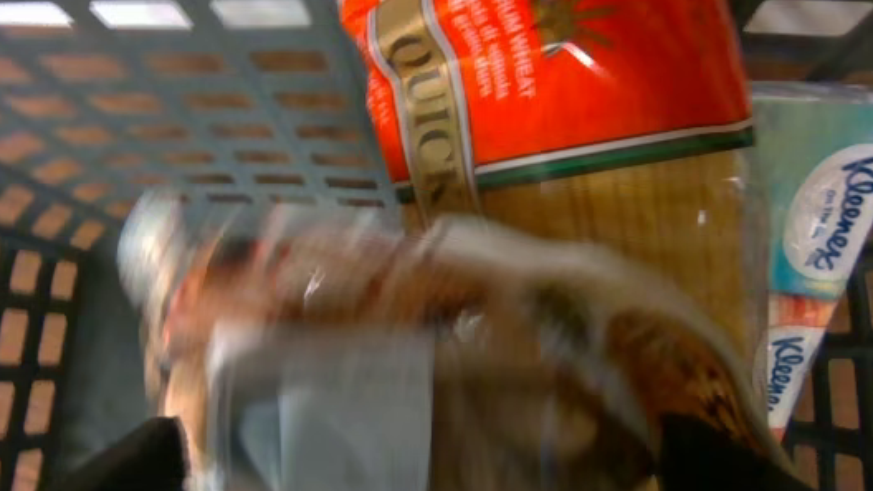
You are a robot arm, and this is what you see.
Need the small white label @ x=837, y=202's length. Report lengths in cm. Roughly 3.5 cm at its longest.
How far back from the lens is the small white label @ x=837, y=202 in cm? Estimated at 13.4 cm.
